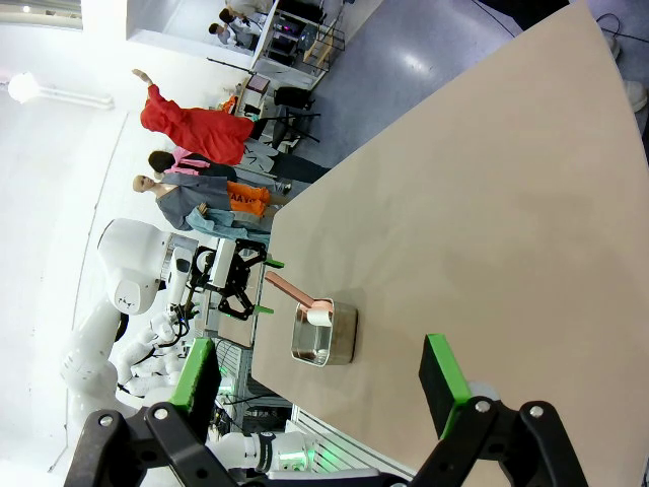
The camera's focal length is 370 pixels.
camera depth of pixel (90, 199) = 4.2 m
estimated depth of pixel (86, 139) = 4.2 m
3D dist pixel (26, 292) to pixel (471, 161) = 5.2 m
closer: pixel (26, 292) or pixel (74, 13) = pixel (74, 13)
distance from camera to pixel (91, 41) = 3.3 m
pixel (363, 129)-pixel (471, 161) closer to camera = pixel (471, 161)
